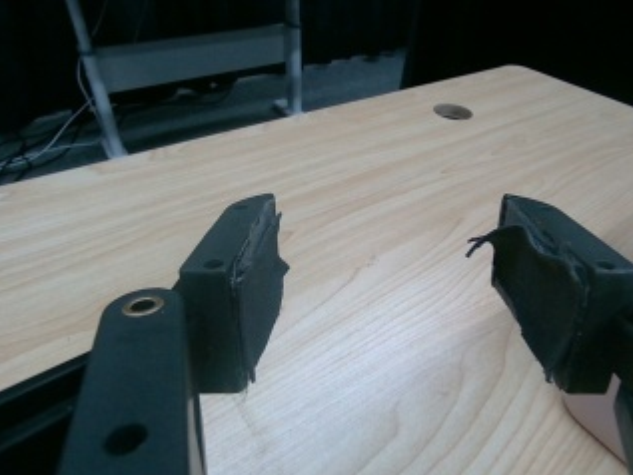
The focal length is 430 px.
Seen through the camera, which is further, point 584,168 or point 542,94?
point 542,94

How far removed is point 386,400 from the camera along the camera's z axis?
0.775 feet

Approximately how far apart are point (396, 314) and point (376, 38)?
251.4cm

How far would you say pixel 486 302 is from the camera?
11.44 inches

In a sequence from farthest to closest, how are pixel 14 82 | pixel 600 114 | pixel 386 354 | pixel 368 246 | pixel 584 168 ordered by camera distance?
pixel 14 82
pixel 600 114
pixel 584 168
pixel 368 246
pixel 386 354

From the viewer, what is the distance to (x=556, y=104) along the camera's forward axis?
565 mm

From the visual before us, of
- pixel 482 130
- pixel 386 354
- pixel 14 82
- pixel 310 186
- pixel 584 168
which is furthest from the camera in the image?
pixel 14 82

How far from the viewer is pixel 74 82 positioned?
6.161ft

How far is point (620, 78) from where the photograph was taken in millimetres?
976

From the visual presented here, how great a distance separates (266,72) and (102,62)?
0.919 m

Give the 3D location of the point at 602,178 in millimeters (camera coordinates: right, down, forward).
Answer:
(295, -61, 421)

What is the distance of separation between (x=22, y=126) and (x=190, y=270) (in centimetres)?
213.6

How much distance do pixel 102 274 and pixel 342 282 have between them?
0.164m

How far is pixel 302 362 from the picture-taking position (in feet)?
0.838

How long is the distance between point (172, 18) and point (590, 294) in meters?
2.128

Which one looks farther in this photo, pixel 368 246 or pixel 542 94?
pixel 542 94

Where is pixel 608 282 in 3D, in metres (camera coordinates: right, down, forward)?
(0.050, 0.008, 0.070)

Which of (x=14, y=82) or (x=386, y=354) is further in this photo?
(x=14, y=82)

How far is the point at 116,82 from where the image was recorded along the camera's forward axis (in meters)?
1.541

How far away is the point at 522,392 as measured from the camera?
0.238 meters

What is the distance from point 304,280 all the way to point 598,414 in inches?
7.51

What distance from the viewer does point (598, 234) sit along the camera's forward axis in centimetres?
35.1

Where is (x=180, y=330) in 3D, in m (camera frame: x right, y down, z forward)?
(-0.021, 0.014, 0.068)
